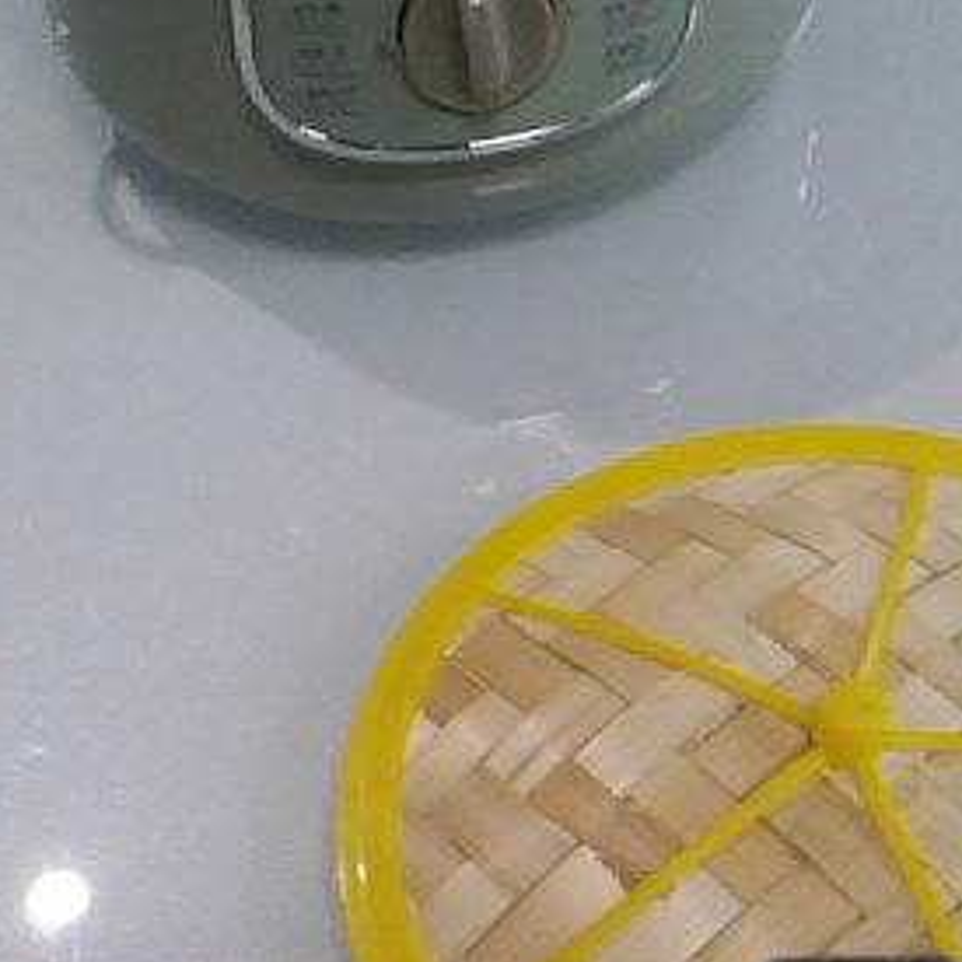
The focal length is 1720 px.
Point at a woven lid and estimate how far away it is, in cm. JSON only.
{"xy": [785, 694], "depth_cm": 37.0}
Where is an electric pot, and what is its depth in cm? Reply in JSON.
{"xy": [348, 22], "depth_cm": 43.8}
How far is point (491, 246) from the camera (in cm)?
52.2
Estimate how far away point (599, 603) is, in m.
0.40
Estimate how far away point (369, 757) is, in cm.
39.2
